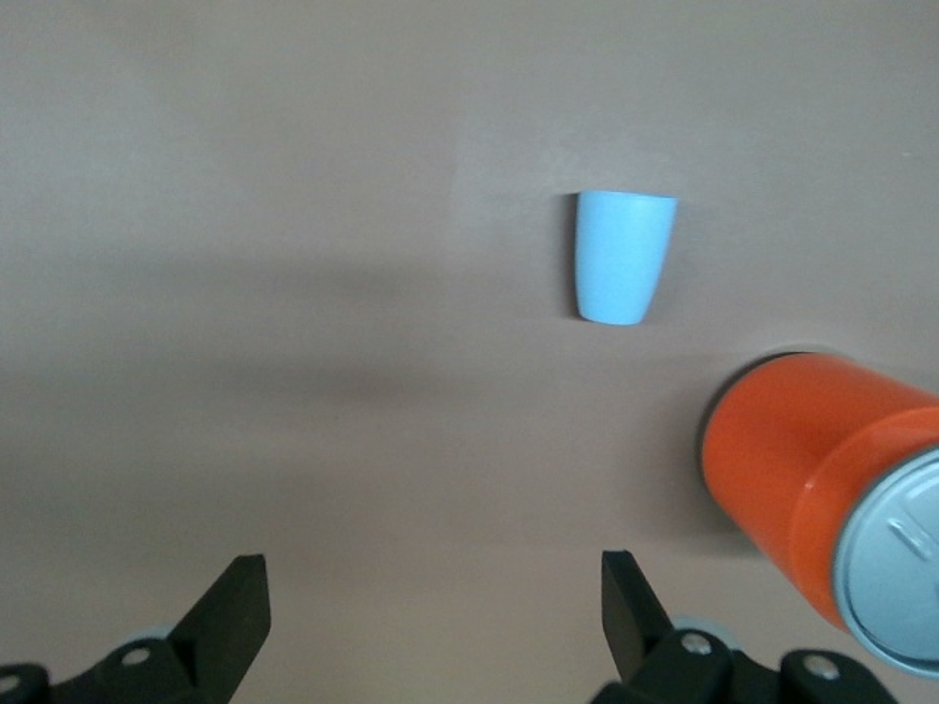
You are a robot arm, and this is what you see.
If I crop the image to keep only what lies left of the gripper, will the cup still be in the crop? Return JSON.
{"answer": "no"}
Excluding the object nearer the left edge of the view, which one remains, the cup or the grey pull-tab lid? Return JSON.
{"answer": "the grey pull-tab lid"}
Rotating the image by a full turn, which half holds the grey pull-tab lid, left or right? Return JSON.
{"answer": "right"}
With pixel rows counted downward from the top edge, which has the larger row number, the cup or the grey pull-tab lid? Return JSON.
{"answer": "the grey pull-tab lid"}
